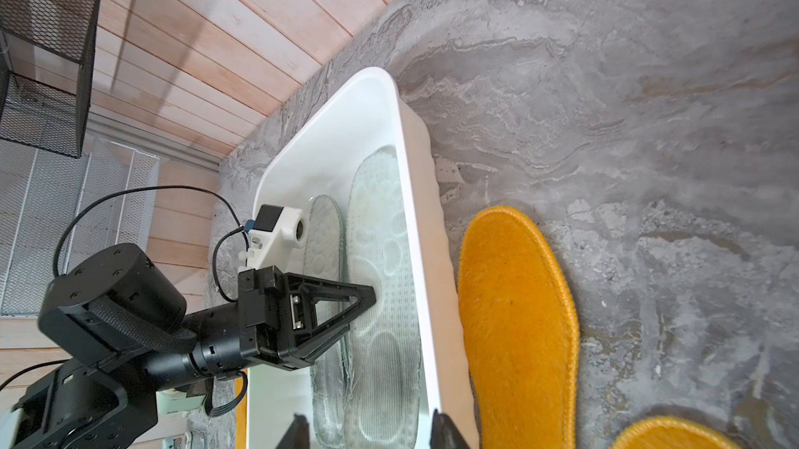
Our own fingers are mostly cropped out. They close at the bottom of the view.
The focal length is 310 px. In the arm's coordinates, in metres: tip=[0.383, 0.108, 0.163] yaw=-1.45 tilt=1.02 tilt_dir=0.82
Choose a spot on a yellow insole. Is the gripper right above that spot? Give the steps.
Yellow insole: pixel (514, 319)
Where the gripper would land: (542, 388)
Error right in the image: about -0.013 m
Error up in the image: about 0.039 m
Image right, in the arm's axes = (cos(yaw), sin(yaw)) = (cos(-1.45), sin(-1.45)) = (0.121, -0.993)
Image up, in the arm's axes = (-sin(yaw), cos(yaw)) = (0.993, 0.121)
Move = error right * image right + error up * image up = -0.013 * (0.121, -0.993) + 0.039 * (0.993, 0.121) = (0.037, 0.018) m
Target = tip + move = (0.383, 0.108) + (0.037, 0.018) = (0.420, 0.126) m
Length of the move = sqrt(0.037^2 + 0.018^2) = 0.041 m
Lined up (within 0.02 m)? 0.041 >= 0.02, so no
